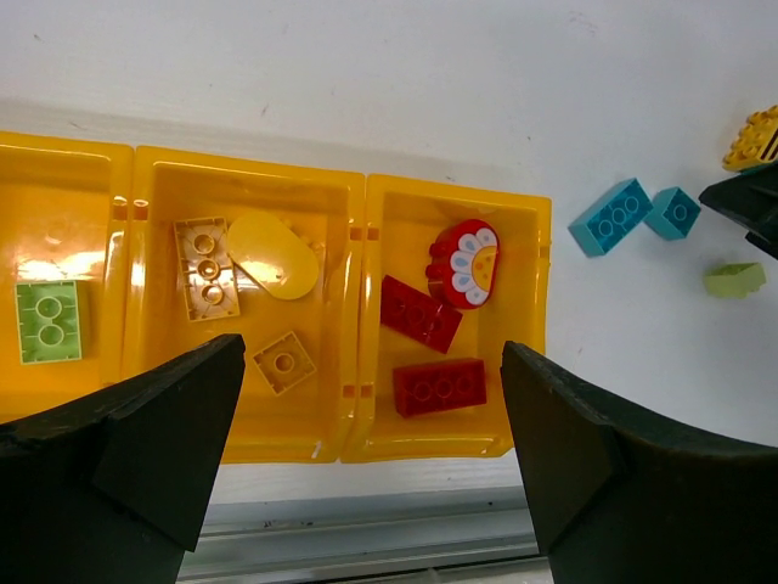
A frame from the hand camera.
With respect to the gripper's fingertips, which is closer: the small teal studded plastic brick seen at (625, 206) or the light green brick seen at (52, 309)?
The light green brick
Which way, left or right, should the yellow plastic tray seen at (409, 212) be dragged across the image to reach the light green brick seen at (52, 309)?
Left
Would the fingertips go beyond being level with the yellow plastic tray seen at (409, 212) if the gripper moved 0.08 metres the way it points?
No
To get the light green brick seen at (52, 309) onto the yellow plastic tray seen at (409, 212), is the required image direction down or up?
Up
